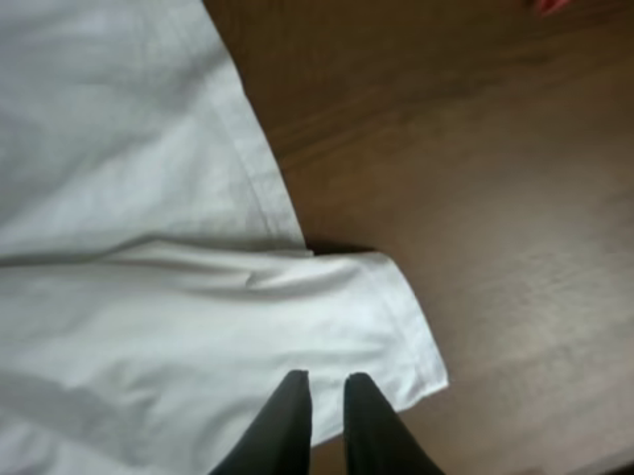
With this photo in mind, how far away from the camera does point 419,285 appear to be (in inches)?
11.29

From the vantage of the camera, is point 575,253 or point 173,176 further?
point 575,253

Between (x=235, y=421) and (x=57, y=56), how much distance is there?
10.12 inches

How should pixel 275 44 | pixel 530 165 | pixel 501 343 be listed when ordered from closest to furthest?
pixel 275 44 < pixel 530 165 < pixel 501 343

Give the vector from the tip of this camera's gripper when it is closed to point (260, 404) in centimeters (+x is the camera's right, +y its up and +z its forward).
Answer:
(-4.1, -8.1, 20.3)

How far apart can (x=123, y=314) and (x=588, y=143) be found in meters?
0.323

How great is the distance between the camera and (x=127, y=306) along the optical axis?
279 millimetres

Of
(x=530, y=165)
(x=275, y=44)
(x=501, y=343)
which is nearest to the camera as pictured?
(x=275, y=44)

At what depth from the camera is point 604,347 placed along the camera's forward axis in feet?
0.993

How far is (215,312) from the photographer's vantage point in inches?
11.12

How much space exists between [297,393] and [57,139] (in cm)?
25.0

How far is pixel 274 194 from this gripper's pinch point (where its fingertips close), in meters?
0.188

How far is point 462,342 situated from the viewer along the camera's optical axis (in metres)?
0.296

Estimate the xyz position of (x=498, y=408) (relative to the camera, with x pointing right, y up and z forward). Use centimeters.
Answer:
(13.3, -12.5, 30.8)

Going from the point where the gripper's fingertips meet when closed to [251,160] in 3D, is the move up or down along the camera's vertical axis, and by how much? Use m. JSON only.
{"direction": "up", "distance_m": 0.082}

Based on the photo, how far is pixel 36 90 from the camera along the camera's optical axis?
0.252 m

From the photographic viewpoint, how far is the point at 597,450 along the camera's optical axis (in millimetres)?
319

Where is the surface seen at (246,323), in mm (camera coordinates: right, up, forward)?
(-47, -57, 286)

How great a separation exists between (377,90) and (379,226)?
3.33 inches

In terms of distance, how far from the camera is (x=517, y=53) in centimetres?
26.0

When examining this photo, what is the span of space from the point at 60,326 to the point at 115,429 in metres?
0.081

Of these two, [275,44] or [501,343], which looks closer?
[275,44]

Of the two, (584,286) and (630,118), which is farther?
(584,286)

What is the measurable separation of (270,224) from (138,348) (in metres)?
0.121

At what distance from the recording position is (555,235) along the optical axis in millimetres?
284

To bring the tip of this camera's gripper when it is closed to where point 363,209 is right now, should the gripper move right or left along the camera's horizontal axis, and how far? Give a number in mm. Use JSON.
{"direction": "right", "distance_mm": 28}

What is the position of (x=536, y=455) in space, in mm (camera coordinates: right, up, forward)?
(166, -165, 317)
